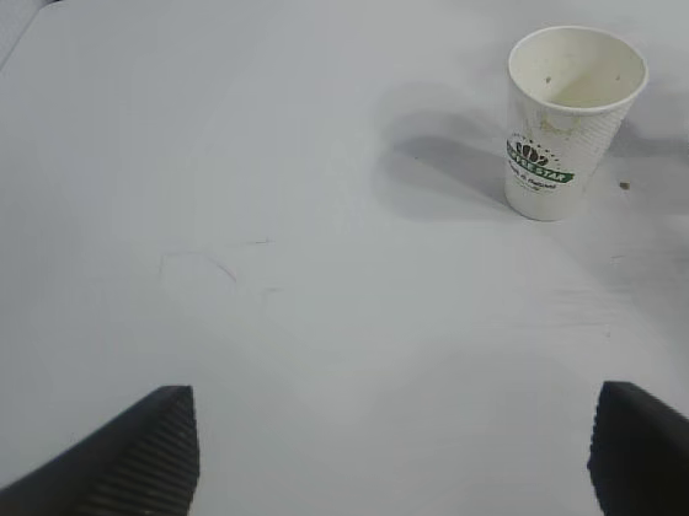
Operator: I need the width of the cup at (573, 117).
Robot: 0.078 meters.
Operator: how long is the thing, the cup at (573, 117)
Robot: 0.129 meters.
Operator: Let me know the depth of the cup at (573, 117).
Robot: 0.388 meters.
